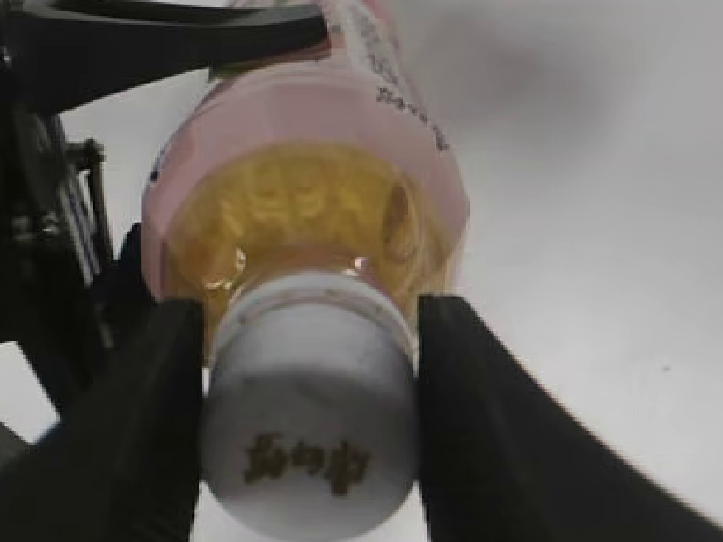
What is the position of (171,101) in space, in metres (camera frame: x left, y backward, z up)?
(0.083, -0.371, 0.074)

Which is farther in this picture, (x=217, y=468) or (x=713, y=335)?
(x=713, y=335)

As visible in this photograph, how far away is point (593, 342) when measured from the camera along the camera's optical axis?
0.317 metres

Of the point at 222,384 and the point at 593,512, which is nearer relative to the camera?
the point at 593,512

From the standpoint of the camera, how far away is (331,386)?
0.108m

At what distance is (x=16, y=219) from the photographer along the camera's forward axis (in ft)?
0.785

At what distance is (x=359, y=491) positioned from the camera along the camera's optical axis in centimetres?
11.3

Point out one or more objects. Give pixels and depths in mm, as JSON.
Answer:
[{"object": "cap", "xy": [310, 432], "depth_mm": 110}]

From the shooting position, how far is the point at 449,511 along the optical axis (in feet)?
0.335

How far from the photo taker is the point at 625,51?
304 mm

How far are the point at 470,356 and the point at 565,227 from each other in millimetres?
226

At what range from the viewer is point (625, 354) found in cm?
31.3

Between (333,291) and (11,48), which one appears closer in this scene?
(333,291)

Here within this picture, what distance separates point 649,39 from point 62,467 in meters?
0.273

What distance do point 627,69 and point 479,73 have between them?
5.2 cm

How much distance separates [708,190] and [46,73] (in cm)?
21.6

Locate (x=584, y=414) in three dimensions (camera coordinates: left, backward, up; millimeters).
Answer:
(-79, -320, -50)

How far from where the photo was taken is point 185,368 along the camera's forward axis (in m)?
0.102
